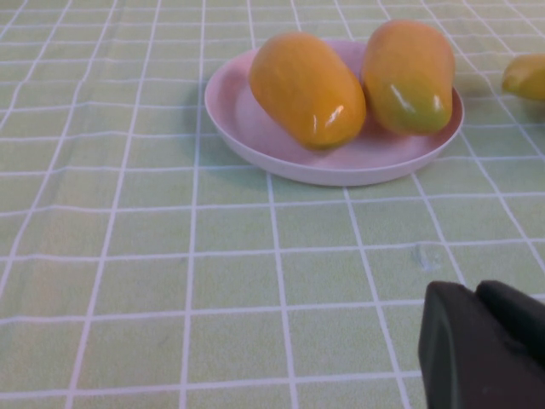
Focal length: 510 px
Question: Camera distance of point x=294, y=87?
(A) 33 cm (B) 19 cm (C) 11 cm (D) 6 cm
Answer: A

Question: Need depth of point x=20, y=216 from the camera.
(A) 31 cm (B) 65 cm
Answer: A

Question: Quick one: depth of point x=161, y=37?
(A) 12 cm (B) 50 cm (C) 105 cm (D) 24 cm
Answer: B

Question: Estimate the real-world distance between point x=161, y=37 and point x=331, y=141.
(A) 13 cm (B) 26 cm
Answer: B

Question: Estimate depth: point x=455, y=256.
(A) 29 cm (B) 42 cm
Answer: A

